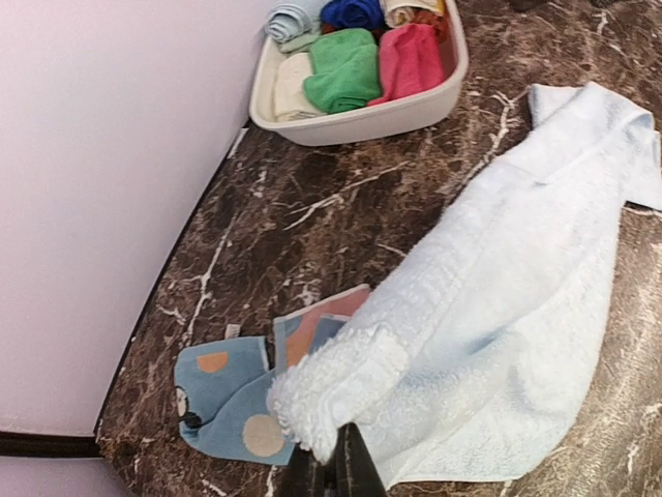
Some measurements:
1. What is the depth value of pixel (614, 341)? Give it in cm. Roughly is fine. Answer in a sentence.
Seen from the camera, pixel (614, 341) lies at a depth of 24 cm.
2. Camera-to-pixel (339, 310) range? Give it in cm. Roughly is fine. Answer in a sentence.
Pixel (339, 310) lies at roughly 36 cm from the camera.
3. So how far away from us is pixel (95, 147) in this picture? Give it in cm. Roughly is fine. Answer in a sentence.
The distance between the lens and pixel (95, 147) is 38 cm.
4. I'd like to know the distance between pixel (95, 147) and pixel (339, 310). Give it in cm. Roughly is fine. Answer in a sentence.
distance from pixel (95, 147) to pixel (339, 310) is roughly 37 cm
5. I'd like the distance from the camera to pixel (280, 304). Give it in cm. Roughly is fine. Answer in a sentence.
The camera is separated from pixel (280, 304) by 40 cm.
6. How far from the camera would you say pixel (214, 229) is? Give it in cm. Roughly is fine. Answer in a sentence.
The camera sees pixel (214, 229) at a depth of 49 cm.
7. Less than 100 cm from the camera: is that where pixel (89, 406) is? Write 1 for yes and 0 for no.
1
